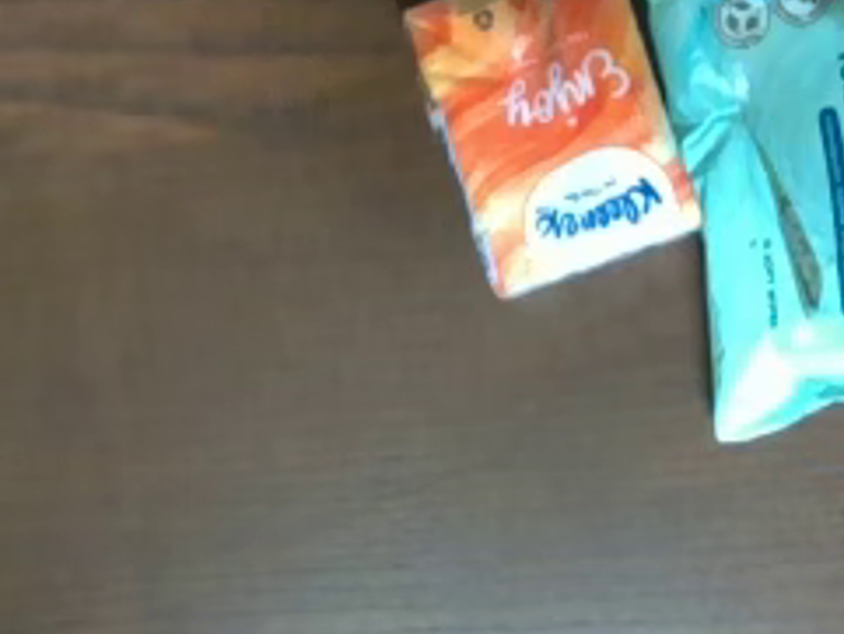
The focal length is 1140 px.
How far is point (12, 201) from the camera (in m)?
0.31
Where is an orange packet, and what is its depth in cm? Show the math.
Pixel: (530, 43)
Endpoints: (452, 153), (653, 81)
Size in the image = √((653 - 452)² + (153 - 81)²) = 214 px
Physical size ≈ 5.0 cm
Distance = focal length · physical size / size in the image = 1140 · 5.0 / 214 = 26.6 cm
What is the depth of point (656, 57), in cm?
27.7
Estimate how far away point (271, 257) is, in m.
0.31
